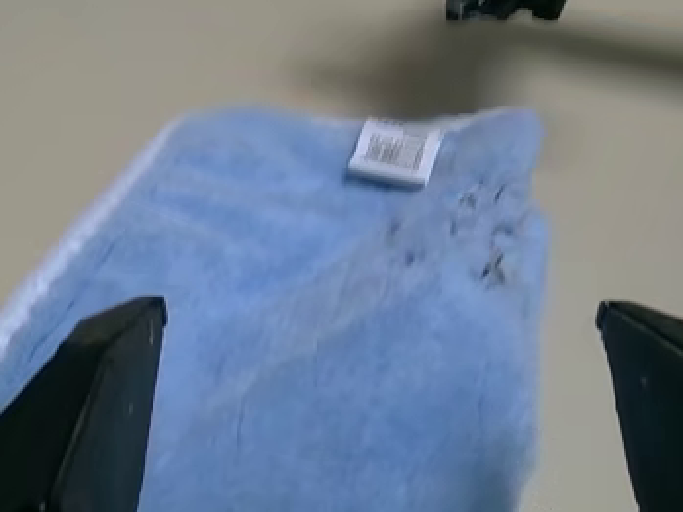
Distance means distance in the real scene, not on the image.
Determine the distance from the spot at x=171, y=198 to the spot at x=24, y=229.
roughly 0.048 m
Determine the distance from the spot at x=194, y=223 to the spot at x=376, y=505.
roughly 0.110 m
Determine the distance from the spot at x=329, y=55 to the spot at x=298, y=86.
roughly 0.032 m
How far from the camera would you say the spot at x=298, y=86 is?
roughly 0.328 m
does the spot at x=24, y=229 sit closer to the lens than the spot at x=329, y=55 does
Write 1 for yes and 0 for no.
1
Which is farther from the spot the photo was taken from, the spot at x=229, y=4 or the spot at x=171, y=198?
the spot at x=229, y=4
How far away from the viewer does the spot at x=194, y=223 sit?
roughly 0.246 m
